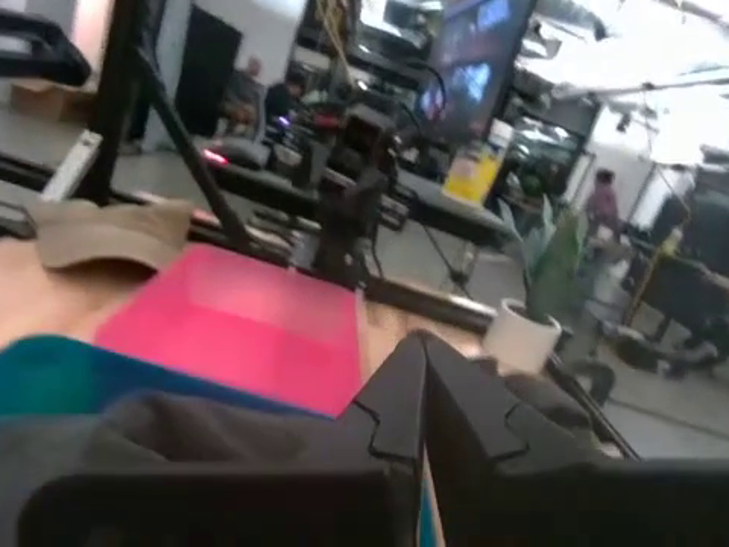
Check whether the distance from the camera to the spot at (14, 178) exceeds 0.9 metres. Return a boolean. Answer: false
What's the distance from my viewpoint to the spot at (258, 397) in metres? Just the number. Answer: 0.32
Between the spot at (239, 161) and the spot at (635, 287), which is nearer the lens? Answer: spot at (239, 161)
Which one is closer up, the spot at (529, 87) or the spot at (725, 240)? Answer: spot at (725, 240)
From where this photo was taken, how far away is the spot at (676, 303) in metres? Just the number. Answer: 4.22
